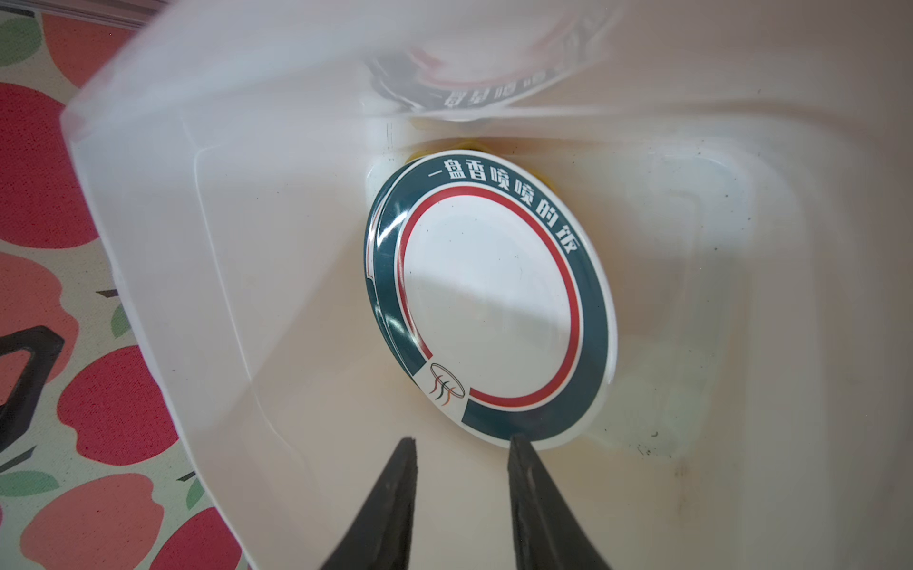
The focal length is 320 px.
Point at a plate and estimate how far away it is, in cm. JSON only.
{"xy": [490, 293], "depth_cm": 19.7}
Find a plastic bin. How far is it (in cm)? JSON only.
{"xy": [718, 137], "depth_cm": 14.7}
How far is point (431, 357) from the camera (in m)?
0.24
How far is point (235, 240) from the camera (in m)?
0.23
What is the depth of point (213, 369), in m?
0.23
